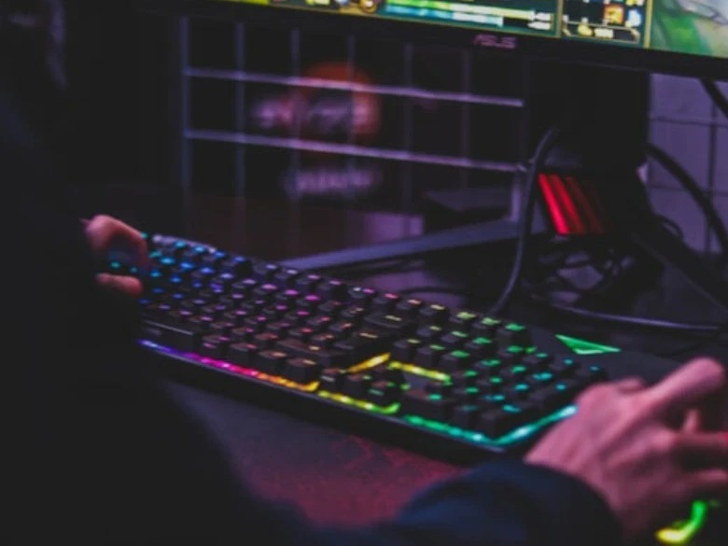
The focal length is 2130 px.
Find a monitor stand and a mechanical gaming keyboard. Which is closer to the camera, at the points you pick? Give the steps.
Monitor stand: at (621, 189), depth ≈ 173.5 cm
Mechanical gaming keyboard: at (361, 351), depth ≈ 146.3 cm
Depths: 146.3 < 173.5
Answer: mechanical gaming keyboard
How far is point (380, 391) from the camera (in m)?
1.409
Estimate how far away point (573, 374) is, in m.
1.422
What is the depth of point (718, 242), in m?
1.897
